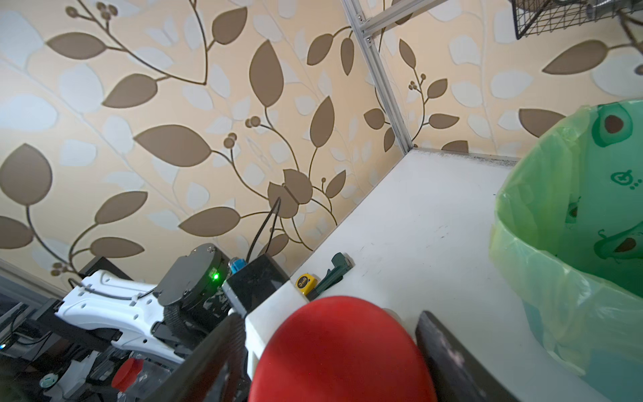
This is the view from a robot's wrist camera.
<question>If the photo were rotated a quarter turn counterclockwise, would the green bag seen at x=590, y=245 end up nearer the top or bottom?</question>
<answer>Top.</answer>
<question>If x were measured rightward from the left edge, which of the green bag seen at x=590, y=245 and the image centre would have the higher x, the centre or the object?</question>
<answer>The object.</answer>
